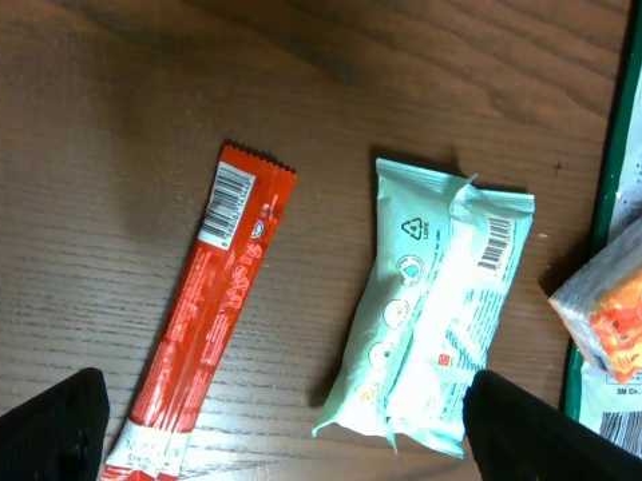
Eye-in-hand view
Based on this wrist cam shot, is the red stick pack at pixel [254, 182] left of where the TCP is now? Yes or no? yes
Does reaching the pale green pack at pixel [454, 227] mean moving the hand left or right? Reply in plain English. It's right for the pale green pack at pixel [454, 227].
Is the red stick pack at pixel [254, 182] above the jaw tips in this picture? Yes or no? Yes.
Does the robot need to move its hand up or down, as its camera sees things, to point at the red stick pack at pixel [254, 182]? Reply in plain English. Nudge it up.
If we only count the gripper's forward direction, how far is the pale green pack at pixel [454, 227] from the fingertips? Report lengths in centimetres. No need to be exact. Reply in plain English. 10 centimetres forward.
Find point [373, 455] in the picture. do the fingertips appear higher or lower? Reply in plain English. The fingertips are higher in the picture.
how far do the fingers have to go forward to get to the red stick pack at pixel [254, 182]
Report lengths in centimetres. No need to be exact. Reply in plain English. Looks like 10 centimetres.
